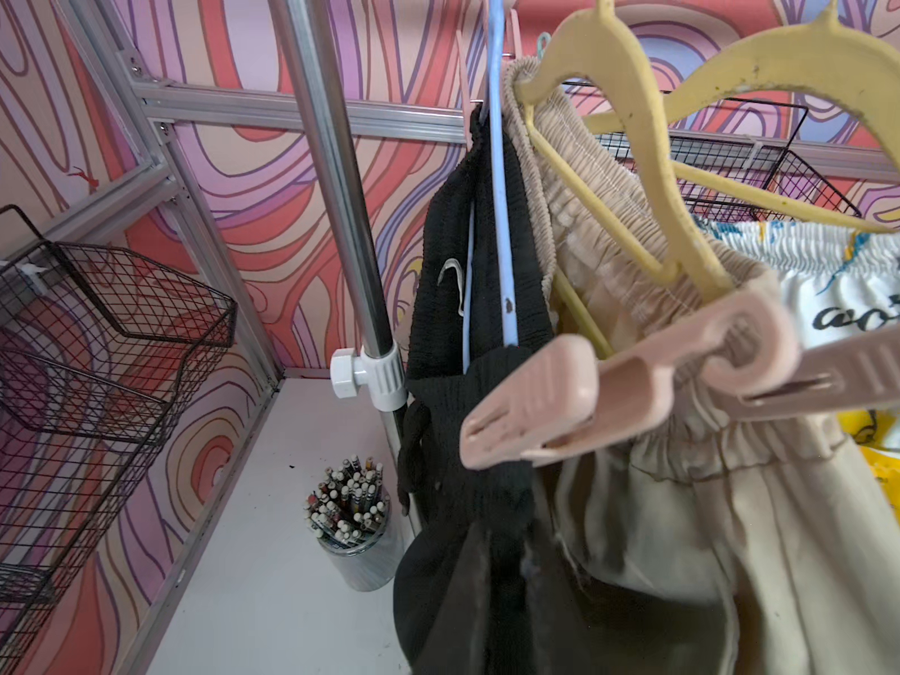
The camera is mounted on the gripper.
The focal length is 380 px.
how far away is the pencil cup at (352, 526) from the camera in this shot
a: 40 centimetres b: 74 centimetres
a: 40 centimetres
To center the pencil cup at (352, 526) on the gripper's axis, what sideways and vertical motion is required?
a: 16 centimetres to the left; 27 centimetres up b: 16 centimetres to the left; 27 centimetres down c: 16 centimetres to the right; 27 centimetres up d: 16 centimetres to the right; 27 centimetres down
b: 16 centimetres to the left; 27 centimetres down
